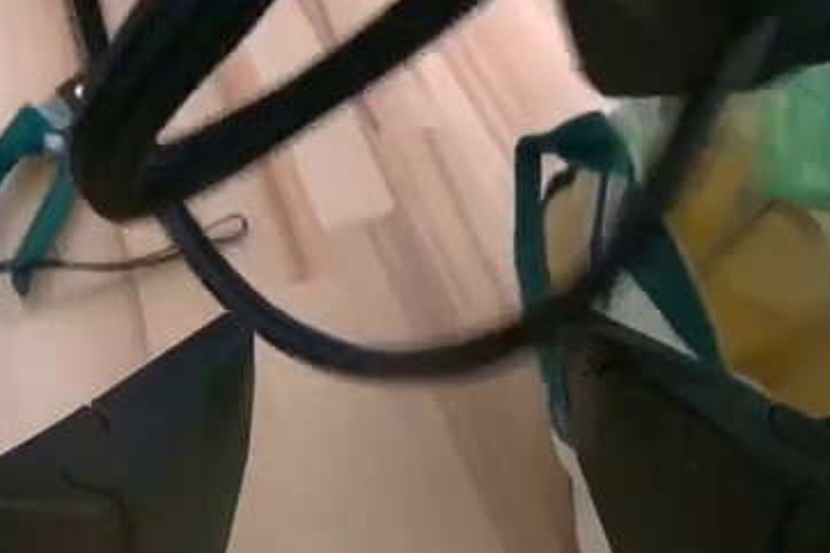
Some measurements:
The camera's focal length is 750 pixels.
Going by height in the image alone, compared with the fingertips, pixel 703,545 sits lower.
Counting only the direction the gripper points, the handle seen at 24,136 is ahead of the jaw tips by 0.26 m.
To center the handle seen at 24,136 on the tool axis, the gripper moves 0.17 m to the left and 0.04 m down.
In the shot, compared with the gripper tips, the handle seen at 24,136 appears higher.
